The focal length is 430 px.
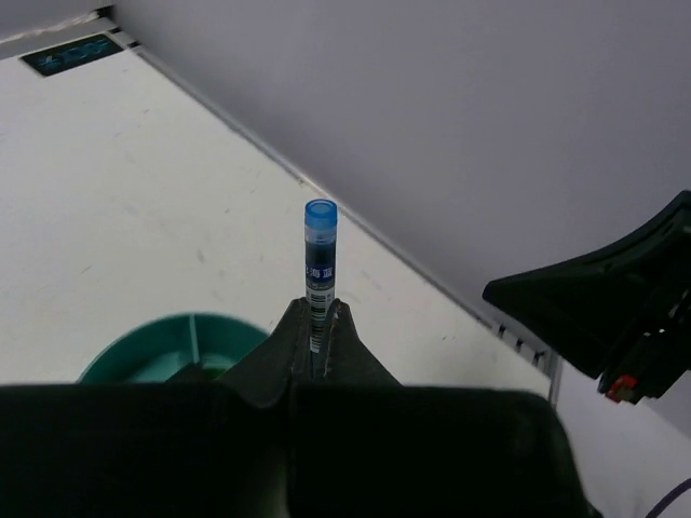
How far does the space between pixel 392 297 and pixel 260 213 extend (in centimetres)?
17.5

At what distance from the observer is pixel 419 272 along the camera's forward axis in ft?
1.794

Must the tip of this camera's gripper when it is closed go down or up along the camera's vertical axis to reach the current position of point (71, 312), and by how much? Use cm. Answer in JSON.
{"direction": "down", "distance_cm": 2.2}

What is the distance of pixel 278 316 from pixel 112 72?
343 mm

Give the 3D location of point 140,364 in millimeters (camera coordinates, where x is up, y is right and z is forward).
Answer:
(-72, -140, 301)

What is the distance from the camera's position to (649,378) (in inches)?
8.27

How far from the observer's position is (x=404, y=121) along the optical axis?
47.3cm

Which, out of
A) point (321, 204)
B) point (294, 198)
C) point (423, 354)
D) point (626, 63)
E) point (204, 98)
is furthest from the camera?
point (204, 98)

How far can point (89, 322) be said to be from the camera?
1.096ft

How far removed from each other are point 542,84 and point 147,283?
0.405 metres

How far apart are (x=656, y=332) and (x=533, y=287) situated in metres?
0.064

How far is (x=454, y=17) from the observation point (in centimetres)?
39.2

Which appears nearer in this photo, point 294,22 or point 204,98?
point 294,22

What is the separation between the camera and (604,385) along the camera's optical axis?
0.747ft

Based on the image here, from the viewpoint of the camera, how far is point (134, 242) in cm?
38.5

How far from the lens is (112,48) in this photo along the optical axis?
19.73 inches

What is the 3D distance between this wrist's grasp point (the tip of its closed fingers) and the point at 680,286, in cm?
16.8

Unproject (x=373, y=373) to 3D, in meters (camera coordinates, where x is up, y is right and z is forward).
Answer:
(-0.022, 0.007, 0.084)

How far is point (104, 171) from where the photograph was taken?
1.344ft

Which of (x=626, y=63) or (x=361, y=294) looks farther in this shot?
(x=361, y=294)

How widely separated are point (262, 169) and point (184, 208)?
0.114m

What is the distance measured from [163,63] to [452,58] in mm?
375

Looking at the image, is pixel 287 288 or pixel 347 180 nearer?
pixel 287 288

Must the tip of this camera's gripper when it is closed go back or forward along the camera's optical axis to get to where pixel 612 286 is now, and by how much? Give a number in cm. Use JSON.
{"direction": "forward", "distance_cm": 6.4}

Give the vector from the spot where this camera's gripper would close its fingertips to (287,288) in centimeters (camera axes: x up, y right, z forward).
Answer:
(-0.9, -4.5, 28.0)

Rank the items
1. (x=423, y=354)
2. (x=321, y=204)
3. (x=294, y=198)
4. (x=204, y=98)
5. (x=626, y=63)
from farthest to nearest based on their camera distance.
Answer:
1. (x=204, y=98)
2. (x=294, y=198)
3. (x=423, y=354)
4. (x=626, y=63)
5. (x=321, y=204)

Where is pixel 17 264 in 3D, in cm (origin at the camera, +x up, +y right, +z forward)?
(-0.1, -25.4, 33.3)
